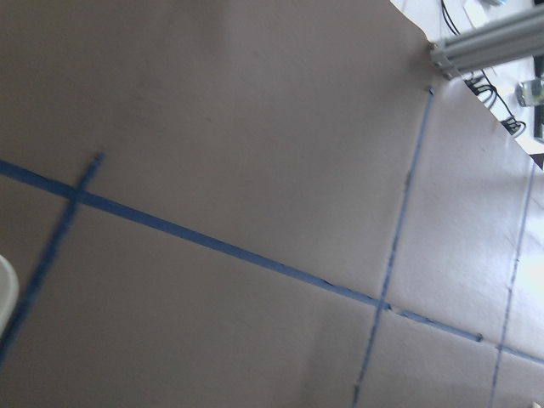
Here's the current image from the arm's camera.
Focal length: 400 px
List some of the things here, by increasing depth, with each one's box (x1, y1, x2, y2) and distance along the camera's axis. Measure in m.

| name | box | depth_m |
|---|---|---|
| white round object | [0, 256, 19, 334] | 0.270 |
| blue tape | [0, 154, 104, 366] | 0.285 |
| blue tape | [82, 193, 377, 306] | 0.330 |
| metal profile beam | [431, 6, 544, 79] | 0.538 |
| blue tape | [393, 310, 484, 343] | 0.575 |
| blue tape | [489, 163, 535, 408] | 0.751 |
| clear plastic container | [515, 78, 544, 106] | 1.033 |

